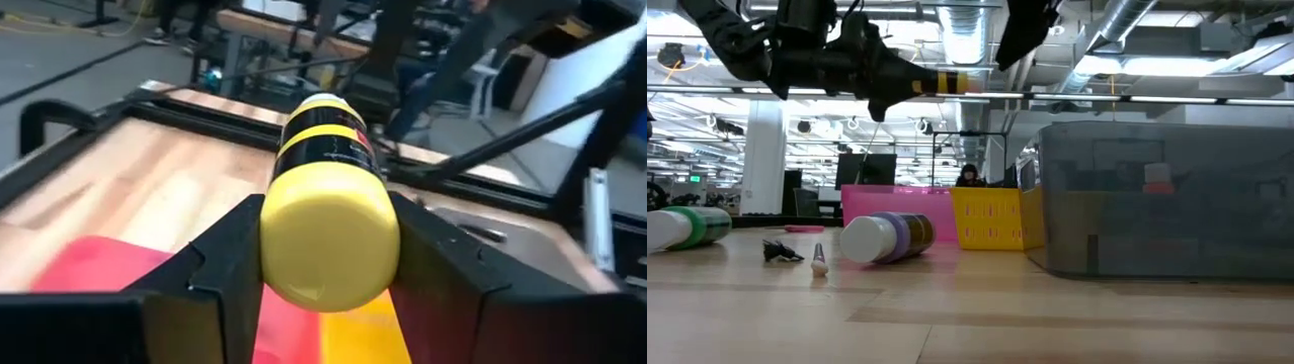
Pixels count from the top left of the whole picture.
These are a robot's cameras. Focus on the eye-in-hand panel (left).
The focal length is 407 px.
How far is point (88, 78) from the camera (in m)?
2.95
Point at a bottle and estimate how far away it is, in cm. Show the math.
Pixel: (327, 208)
Endpoints: (264, 202), (390, 202)
Size in pixels = 390 − 264 = 126 px
True size ≈ 2.9 cm
Depth = focal length × true size ÷ size in pixels = 407 × 2.9 ÷ 126 = 9.4 cm
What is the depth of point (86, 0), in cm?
484.1
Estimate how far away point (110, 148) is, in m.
0.56
